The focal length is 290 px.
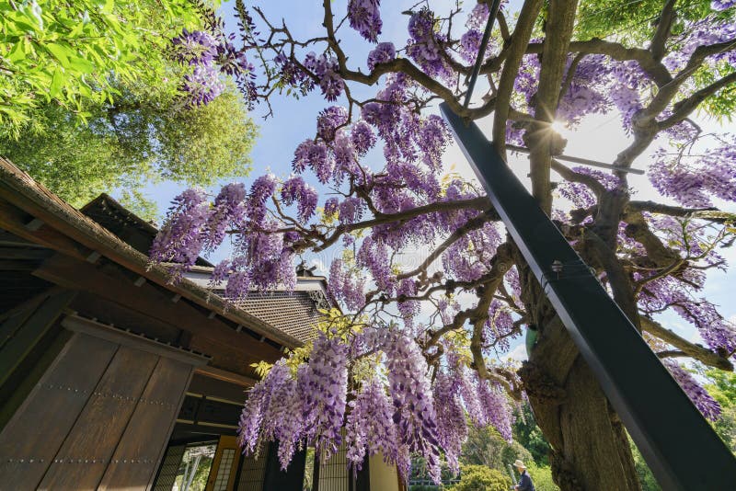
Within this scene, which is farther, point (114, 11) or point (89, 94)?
point (114, 11)

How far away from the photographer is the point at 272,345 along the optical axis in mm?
4348

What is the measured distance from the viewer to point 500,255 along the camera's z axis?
2.55m

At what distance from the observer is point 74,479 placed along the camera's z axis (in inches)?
84.7

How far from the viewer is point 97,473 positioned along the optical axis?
2270 mm

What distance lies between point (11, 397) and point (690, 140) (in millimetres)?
6451

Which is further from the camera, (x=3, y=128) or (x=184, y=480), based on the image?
(x=184, y=480)

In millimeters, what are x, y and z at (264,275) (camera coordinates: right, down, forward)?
(-1378, 398, 3875)

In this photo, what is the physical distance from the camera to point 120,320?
2883 millimetres

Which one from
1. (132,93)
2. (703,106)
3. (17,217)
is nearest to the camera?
(17,217)

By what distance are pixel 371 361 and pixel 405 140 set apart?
3.06m

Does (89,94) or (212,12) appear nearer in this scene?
(89,94)

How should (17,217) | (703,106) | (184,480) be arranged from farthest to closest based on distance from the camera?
(184,480) > (703,106) > (17,217)

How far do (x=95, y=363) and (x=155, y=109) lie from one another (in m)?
10.7

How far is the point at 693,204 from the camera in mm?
3188

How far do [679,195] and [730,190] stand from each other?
0.37 metres

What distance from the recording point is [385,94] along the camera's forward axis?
4.23 m

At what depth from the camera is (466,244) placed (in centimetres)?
436

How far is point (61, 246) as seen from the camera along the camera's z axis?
233 centimetres

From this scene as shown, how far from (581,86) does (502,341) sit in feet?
10.9

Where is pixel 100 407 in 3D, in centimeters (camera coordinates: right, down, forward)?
(-218, 133, 238)

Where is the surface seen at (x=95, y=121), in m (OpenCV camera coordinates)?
(-9.04, -4.10, 9.64)

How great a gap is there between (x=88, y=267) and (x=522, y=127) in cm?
425
